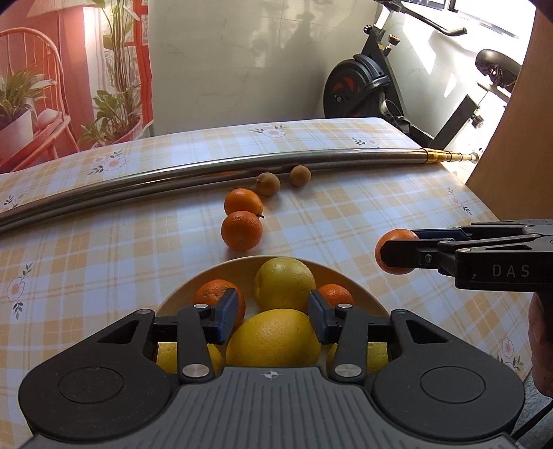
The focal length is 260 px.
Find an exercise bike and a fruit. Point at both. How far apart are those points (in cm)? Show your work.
Exercise bike: pixel (362, 86), depth ≈ 101.5 cm
Fruit: pixel (283, 283), depth ≈ 17.7 cm
Offset across the image ≈ 83.2 cm
Depth offset = 101.5 - 17.7 = 83.8 cm
Distance = √(offset across the image² + depth offset²) = √(83.2² + 83.8²) = 118.1 cm
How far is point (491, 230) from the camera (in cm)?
15.1
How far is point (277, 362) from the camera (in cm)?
12.3
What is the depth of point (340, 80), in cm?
114.6
